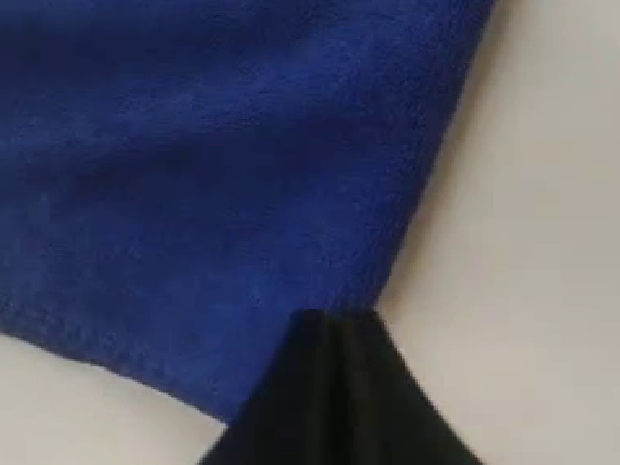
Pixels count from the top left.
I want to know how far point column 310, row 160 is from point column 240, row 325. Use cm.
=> around 4.5 centimeters
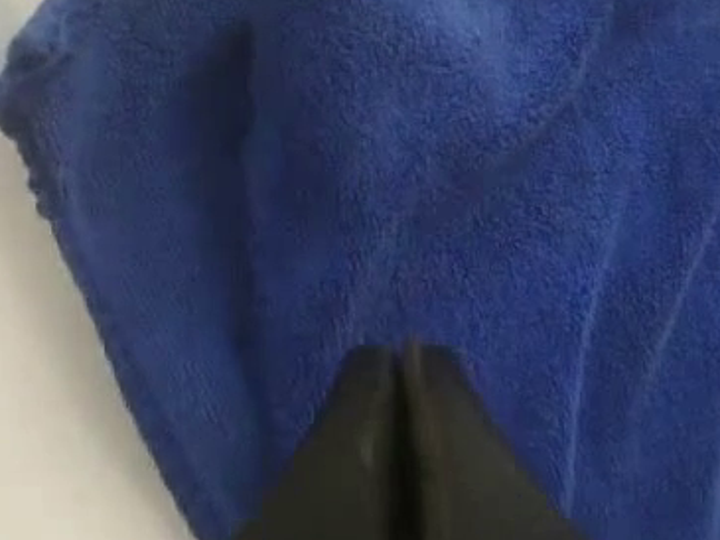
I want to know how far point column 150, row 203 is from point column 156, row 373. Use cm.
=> around 3.2 centimeters
